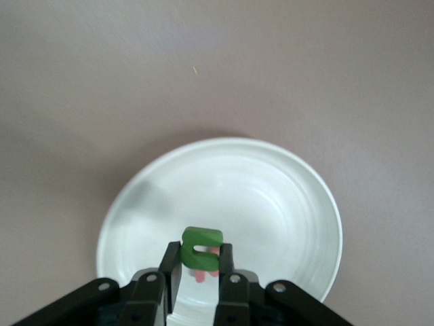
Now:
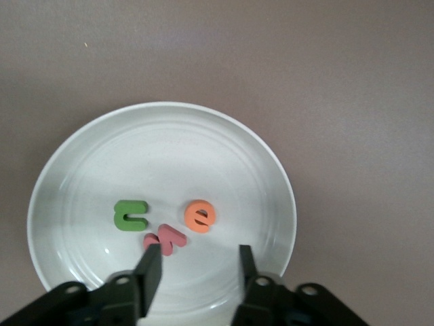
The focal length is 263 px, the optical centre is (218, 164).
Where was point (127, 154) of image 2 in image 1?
[204, 177]
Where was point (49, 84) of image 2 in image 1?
[151, 97]
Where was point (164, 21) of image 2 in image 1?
[269, 67]
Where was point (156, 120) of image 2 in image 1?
[242, 154]
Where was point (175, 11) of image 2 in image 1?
[281, 61]
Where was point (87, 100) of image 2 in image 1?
[181, 119]
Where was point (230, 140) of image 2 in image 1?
[299, 185]
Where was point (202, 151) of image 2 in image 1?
[271, 189]
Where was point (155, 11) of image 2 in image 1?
[264, 56]
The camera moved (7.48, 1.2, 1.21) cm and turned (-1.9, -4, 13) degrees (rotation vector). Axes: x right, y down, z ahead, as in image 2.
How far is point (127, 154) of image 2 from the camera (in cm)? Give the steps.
Same point in image 1: (204, 177)
Lens distortion: small
With the camera's turn undone = (204, 177) rotated by (1.9, 4, -13) degrees = (225, 169)
Disparity in x = 225 - 127 = 98 px
Pixels from centre = 225 - 218 = 7 px
Depth = (focal length * move right - pixels from centre * move ahead) / disparity = (263 * 7.48 - 7 * 1.21) / 98 = (1967.24 - 8.47) / 98 = 1958.77 / 98 = 20.0 cm
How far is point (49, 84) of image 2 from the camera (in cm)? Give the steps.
Same point in image 1: (151, 97)
Lens distortion: small
With the camera's turn undone = (151, 97) rotated by (1.9, 4, -13) degrees = (156, 104)
Disparity in x = 156 - 49 = 107 px
Pixels from centre = 156 - 218 = -62 px
Depth = (focal length * move right - pixels from centre * move ahead) / disparity = (263 * 7.48 - (-62) * 1.21) / 107 = (1967.24 - (-75.02)) / 107 = 2042.26 / 107 = 19.1 cm
